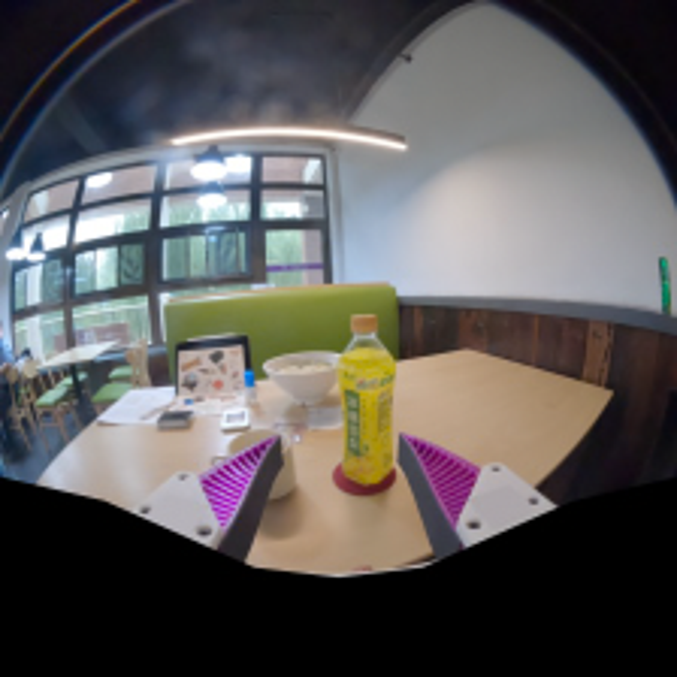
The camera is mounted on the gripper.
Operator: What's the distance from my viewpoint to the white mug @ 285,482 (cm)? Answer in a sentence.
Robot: Along the camera's viewing axis, the white mug @ 285,482 is 29.3 cm out.
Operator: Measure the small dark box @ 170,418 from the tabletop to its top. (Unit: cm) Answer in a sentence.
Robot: As it sits, the small dark box @ 170,418 is 1.8 cm tall.
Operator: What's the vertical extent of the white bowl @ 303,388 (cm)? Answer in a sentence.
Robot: In this pose, the height of the white bowl @ 303,388 is 7.6 cm.
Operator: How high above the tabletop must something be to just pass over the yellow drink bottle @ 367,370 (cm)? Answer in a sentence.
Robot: Measured up from the tabletop, the highest point of the yellow drink bottle @ 367,370 is at 20.4 cm.
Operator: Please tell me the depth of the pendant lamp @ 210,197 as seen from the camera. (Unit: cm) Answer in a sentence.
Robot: The distance between the lens and the pendant lamp @ 210,197 is 204.4 cm.
